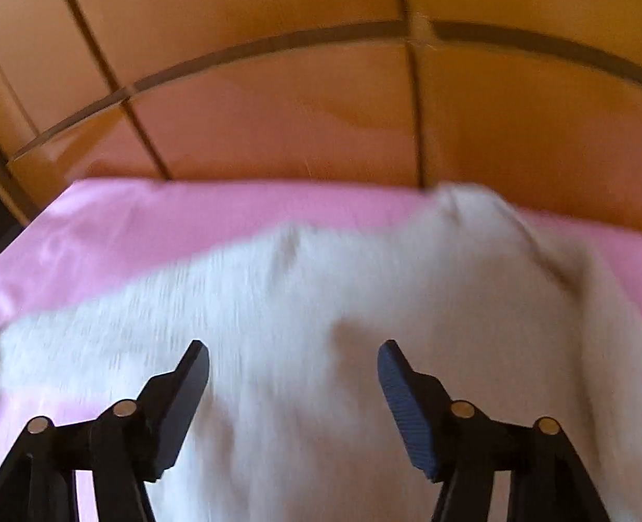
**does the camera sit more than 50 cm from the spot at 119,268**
No.

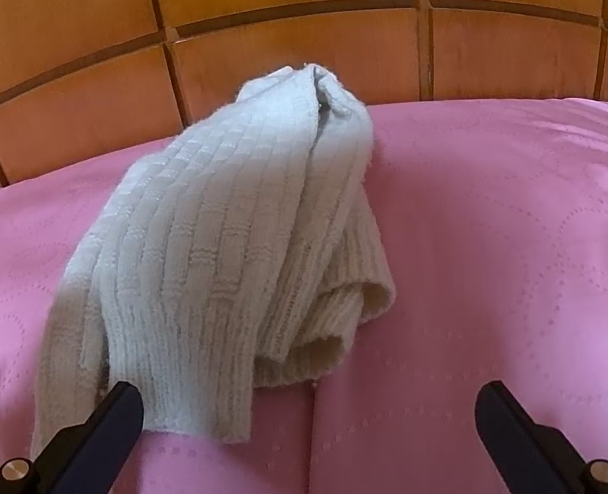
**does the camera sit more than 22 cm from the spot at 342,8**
Yes.

